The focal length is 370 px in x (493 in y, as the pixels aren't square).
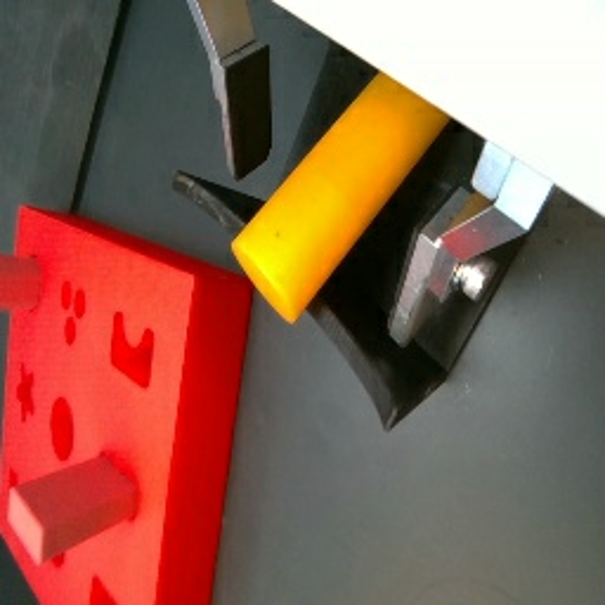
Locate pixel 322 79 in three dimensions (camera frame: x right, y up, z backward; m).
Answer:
(0.015, 0.092, -0.199)

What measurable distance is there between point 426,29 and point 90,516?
22.6 centimetres

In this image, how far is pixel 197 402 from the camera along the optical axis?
211 mm

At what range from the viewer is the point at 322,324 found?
141 millimetres

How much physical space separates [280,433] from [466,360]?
111mm

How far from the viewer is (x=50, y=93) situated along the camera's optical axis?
31.5 cm

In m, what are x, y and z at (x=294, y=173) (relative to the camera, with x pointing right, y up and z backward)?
(0.000, 0.037, -0.139)

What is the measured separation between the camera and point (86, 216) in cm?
34.8

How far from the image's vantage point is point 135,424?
0.222 metres

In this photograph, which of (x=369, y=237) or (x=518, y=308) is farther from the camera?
(x=369, y=237)

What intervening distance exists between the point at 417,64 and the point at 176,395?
6.76 inches

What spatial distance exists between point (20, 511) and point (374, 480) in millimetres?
186

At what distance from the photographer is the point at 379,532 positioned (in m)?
0.189

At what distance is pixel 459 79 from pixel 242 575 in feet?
0.813

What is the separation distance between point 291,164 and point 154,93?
15.0 centimetres

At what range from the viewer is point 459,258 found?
10.3 centimetres

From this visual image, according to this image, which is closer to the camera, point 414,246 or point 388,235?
point 414,246

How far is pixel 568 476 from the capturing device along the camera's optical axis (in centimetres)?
14.5

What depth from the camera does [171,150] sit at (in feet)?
0.913

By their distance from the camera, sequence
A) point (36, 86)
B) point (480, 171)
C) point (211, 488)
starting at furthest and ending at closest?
1. point (36, 86)
2. point (211, 488)
3. point (480, 171)

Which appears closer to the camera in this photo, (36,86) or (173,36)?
(173,36)

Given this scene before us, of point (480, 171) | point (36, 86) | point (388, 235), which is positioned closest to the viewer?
point (480, 171)

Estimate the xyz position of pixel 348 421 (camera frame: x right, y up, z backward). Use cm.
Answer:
(2.9, -4.7, -19.9)
